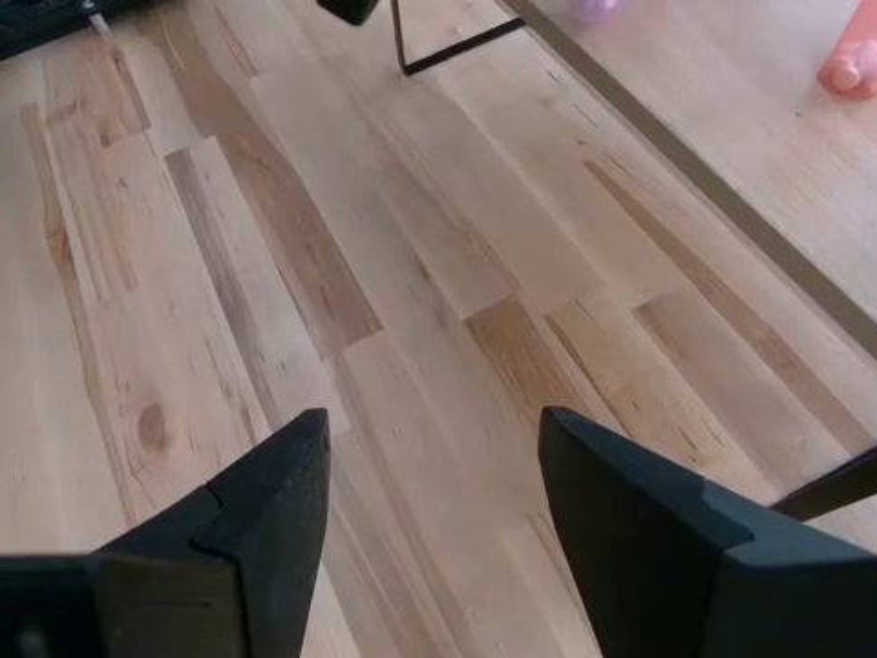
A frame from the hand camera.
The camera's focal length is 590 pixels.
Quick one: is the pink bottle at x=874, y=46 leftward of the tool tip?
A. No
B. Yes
A
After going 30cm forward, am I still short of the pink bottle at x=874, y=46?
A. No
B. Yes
A
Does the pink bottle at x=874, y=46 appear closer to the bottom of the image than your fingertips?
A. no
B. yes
A
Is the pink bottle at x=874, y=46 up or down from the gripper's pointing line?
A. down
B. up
B
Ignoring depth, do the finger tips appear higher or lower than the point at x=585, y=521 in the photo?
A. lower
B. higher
B
